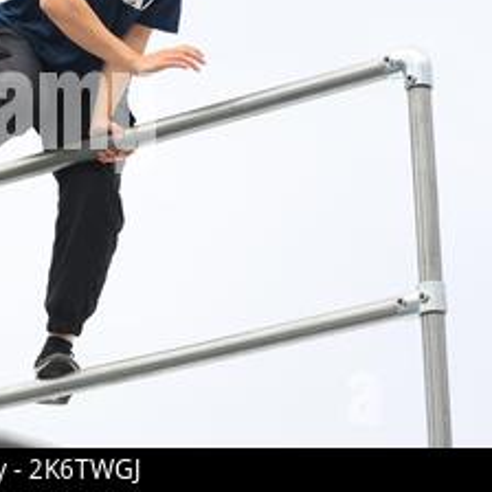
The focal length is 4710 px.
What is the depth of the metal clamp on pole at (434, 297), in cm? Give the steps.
Edges: (432, 281), (432, 312)
Real span ~ 5.8 cm
Span in pixels = 312 - 281 = 31 px
Distance from the camera = focal length * real span / span in pixels = 4710 * 5.8 / 31 = 881.2 cm
